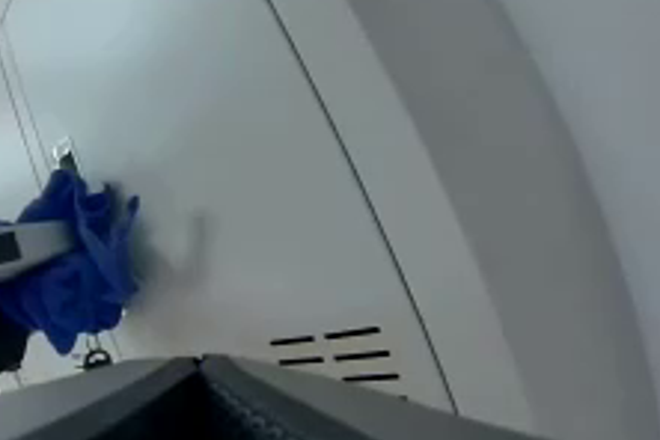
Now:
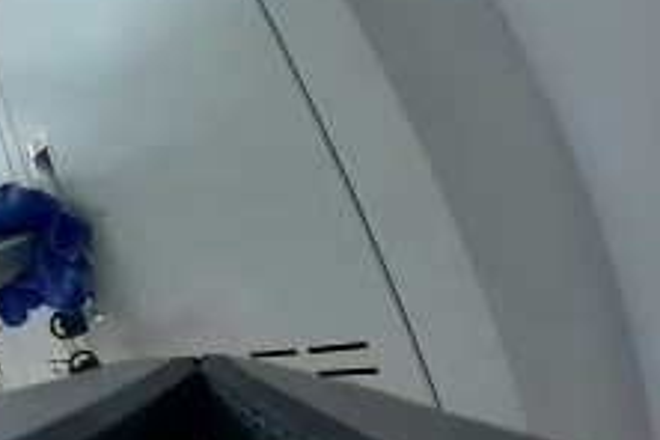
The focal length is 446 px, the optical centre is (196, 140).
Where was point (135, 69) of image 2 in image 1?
[158, 78]
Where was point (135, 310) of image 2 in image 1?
[165, 302]
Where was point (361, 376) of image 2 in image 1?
[376, 360]
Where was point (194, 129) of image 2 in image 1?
[217, 134]
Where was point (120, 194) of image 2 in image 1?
[145, 193]
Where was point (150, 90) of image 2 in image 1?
[173, 98]
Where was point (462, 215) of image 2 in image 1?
[467, 212]
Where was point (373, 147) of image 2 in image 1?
[385, 150]
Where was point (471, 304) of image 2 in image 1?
[477, 294]
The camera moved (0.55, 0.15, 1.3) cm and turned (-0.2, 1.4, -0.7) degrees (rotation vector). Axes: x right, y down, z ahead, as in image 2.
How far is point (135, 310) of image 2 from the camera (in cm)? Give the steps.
Match in image 1: (165, 302)
Lens distortion: too large to triangulate
Estimated depth ≈ 26.4 cm
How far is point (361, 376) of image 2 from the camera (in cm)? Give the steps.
Match in image 1: (376, 360)
Lens distortion: too large to triangulate
Estimated depth ≈ 15.5 cm
